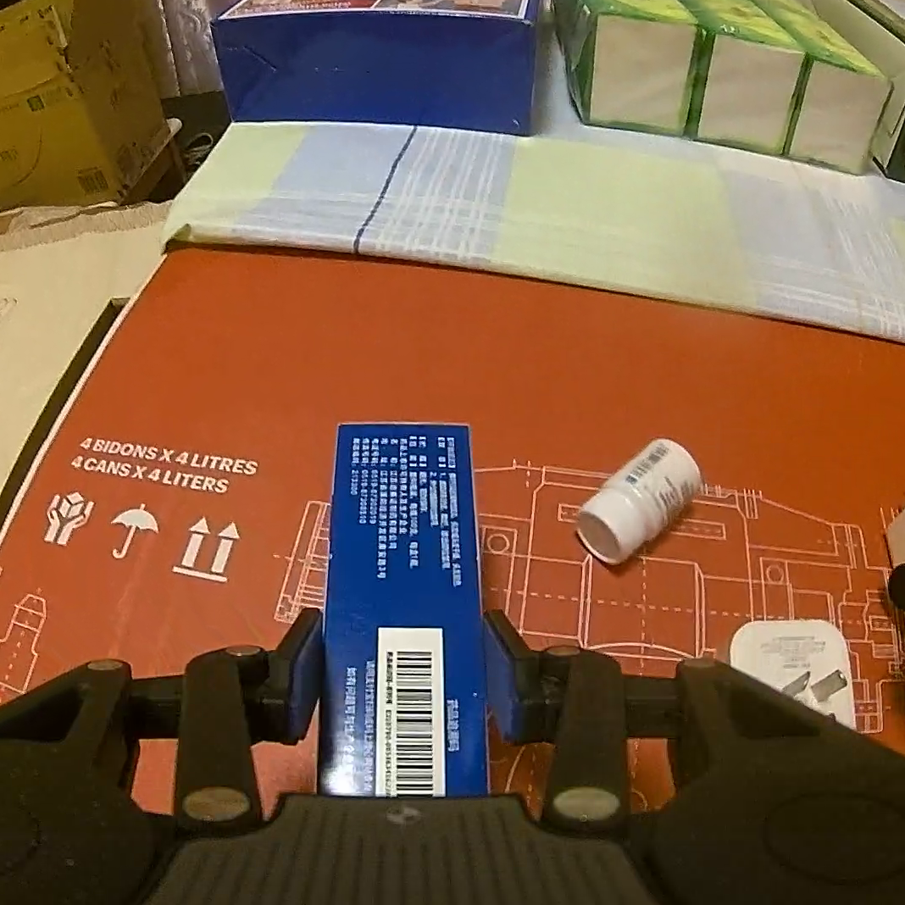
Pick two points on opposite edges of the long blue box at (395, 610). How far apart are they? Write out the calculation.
Physical span: about 3.6 cm
Opposite edges: (323, 610), (482, 610)
Span in the image = 482 - 323 = 159 px
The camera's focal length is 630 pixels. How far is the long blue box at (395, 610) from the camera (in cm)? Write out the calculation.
Depth = focal length * physical span / span in the image = 630 * 3.6 / 159 = 14.3 cm
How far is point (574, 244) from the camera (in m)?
0.324
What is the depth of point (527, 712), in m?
0.101
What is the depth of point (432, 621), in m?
0.140
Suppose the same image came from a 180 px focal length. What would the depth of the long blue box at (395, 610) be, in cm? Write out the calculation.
Depth = focal length * physical span / span in the image = 180 * 3.6 / 159 = 4.1 cm
